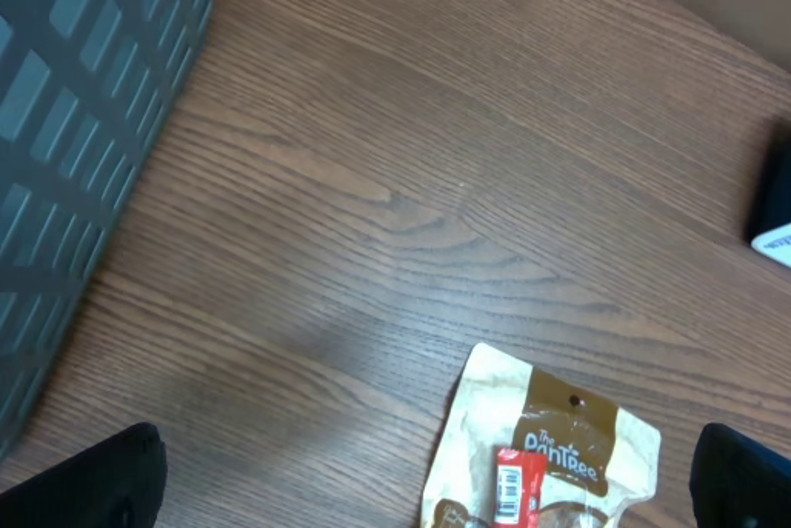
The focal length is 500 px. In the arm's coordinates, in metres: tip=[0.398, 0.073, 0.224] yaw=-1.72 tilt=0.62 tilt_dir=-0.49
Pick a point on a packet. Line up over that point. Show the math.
Packet: pixel (519, 410)
Where the gripper would land: (334, 371)
Offset right in the picture ≈ 0.118 m
Offset up in the picture ≈ -0.025 m
Picture right, in the arm's axes = (cos(yaw), sin(yaw)) = (cos(-1.72), sin(-1.72)) = (-0.149, -0.989)
Picture up, in the arm's axes = (-sin(yaw), cos(yaw)) = (0.989, -0.149)
Move = offset right × picture right + offset up × picture up = 0.118 × (-0.149, -0.989) + (-0.025) × (0.989, -0.149) = (-0.042, -0.113) m
Goal = tip + move = (0.398, 0.073) + (-0.042, -0.113) = (0.356, -0.040) m
Distance to move = √((-0.042)² + (-0.113)²) = 0.121 m
Already lined up (within 0.02 m)? 0.121 ≥ 0.02, so no
